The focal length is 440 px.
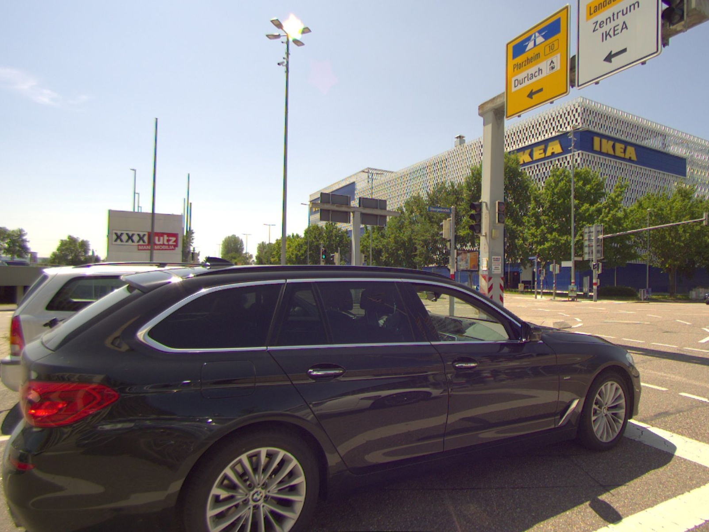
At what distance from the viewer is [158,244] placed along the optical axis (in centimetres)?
3470

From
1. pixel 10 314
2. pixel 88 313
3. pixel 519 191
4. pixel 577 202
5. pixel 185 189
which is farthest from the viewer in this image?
pixel 519 191

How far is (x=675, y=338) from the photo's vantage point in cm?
943

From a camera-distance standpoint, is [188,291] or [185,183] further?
[185,183]

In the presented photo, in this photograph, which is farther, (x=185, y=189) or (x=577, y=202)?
(x=577, y=202)

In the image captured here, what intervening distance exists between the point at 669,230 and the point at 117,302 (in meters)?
67.2

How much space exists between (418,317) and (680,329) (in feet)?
35.1

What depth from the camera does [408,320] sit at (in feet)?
14.1

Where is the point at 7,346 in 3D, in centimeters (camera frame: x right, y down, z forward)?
(-306, 69, 410)

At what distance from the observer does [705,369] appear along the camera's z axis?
6305 millimetres

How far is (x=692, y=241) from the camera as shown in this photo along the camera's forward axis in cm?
4647

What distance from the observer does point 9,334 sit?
169 inches

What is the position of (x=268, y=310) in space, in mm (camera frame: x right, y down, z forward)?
(-466, 234, 2428)

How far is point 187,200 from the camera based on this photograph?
5354 centimetres

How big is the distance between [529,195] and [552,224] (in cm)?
545

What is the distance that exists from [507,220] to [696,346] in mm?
49834

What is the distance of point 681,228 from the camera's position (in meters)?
46.8

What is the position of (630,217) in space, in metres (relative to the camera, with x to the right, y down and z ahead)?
(33.86, -5.69, 51.25)

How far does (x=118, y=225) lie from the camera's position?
3385cm

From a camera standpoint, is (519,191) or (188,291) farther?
(519,191)

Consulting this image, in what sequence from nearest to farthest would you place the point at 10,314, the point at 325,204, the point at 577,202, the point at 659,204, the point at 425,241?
the point at 10,314, the point at 325,204, the point at 659,204, the point at 577,202, the point at 425,241

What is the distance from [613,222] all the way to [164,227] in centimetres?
4444

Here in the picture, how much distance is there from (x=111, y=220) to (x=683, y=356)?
35.8 meters
